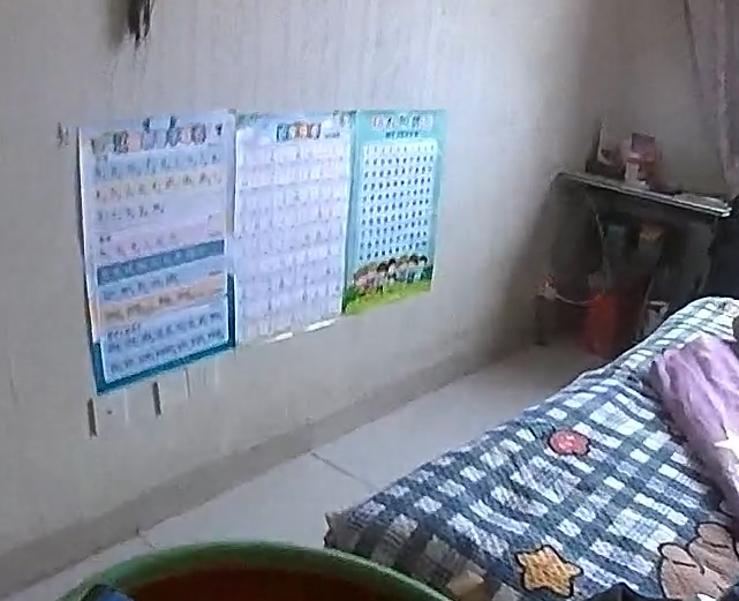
Checking the point at column 616, row 200 against the point at column 191, row 403, the one with less depth is the point at column 191, row 403.
distance from the point at column 396, row 183 to the point at column 203, row 385 is roughly 0.8 meters
The point at column 244, row 223 is at a depth of 1.7 meters.
The direct distance between the point at column 244, row 223 and the point at column 616, row 200 works out to 1.7 meters.
From the lens, the point at column 396, row 183 is about 2.1 meters away.
The estimated depth of the point at column 238, row 105 from the camera is 1.6 meters.
Measured point to point, the point at column 238, row 105 and the point at column 327, row 395 are 0.9 meters apart.
Of the point at column 203, row 385 and the point at column 327, row 395, the one with the larger depth is the point at column 327, row 395.
